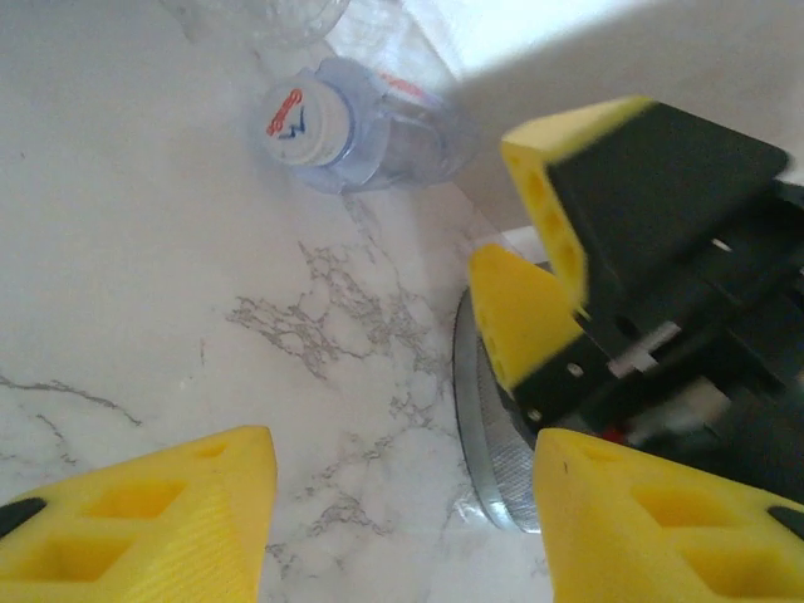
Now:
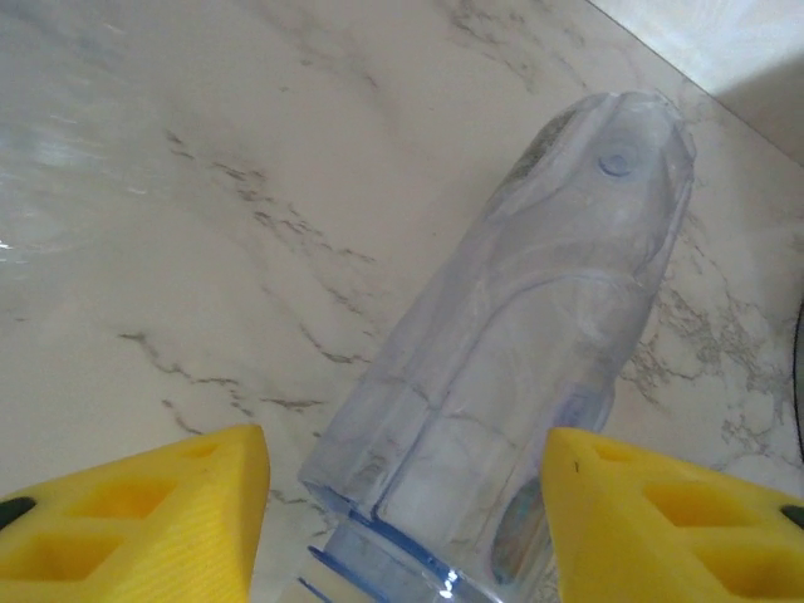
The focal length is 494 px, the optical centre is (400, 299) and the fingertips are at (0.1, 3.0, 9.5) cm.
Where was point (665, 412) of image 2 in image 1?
[333, 388]
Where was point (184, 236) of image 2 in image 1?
out of view
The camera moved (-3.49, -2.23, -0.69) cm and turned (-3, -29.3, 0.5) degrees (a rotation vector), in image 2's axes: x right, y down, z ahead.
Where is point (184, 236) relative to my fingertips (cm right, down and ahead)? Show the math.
Same point in image 1: out of view, so can't triangulate
Depth by eye: about 11.7 cm
Right of the camera = (x - centre x) * depth / focal length = (184 - 400) * 11.7 / 494 = -5.1 cm
Down from the camera = (y - centre y) * depth / focal length = (236 - 299) * 11.7 / 494 = -1.5 cm
Offset = (right, down, depth) - fingertips = (-5.1, -1.5, 11.7) - (0.1, 3.0, 9.5) = (-5.2, -4.5, 2.2) cm
If I closed now, would that point be between the fingertips? no
